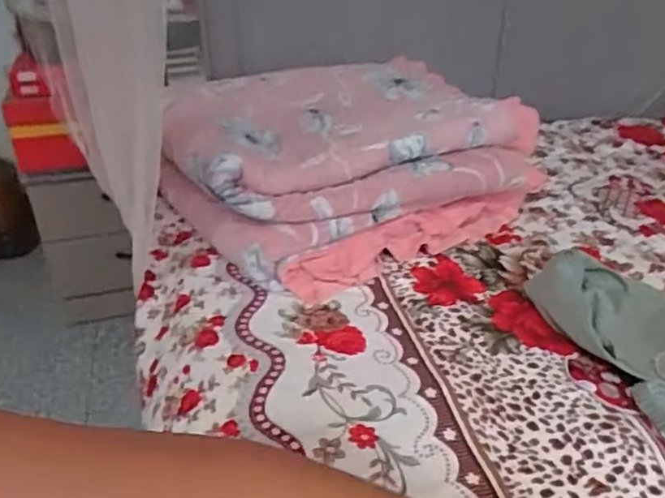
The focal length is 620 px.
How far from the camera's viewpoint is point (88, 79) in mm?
559

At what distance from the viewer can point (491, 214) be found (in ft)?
2.614

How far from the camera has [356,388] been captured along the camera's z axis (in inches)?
21.59

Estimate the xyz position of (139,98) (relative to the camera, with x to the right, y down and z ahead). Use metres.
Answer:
(-0.172, -0.135, 0.561)

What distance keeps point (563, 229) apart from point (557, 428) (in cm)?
36.7

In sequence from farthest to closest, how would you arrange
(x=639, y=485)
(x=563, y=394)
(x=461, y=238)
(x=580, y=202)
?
(x=580, y=202)
(x=461, y=238)
(x=563, y=394)
(x=639, y=485)

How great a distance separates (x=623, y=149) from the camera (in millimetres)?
1037

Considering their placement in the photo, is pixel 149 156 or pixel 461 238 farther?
pixel 461 238

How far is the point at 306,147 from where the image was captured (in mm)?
744

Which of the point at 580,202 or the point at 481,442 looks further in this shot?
the point at 580,202

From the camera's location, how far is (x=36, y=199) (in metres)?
1.222

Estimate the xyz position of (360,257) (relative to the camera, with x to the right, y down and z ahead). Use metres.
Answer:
(0.033, 0.010, 0.708)

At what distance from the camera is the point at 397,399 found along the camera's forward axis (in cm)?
53.8

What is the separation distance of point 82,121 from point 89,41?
12.9cm

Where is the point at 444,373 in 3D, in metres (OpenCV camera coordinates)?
(0.106, 0.118, 0.576)

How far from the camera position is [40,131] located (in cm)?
111.0

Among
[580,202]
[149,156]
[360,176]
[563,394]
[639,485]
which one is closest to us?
[639,485]

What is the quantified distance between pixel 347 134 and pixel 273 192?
14.4 centimetres

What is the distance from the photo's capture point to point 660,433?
51.0cm

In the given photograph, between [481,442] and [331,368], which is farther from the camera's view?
[331,368]

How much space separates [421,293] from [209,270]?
240 mm

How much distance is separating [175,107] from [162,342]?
29.4 centimetres

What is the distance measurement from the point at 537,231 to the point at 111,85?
1.784ft
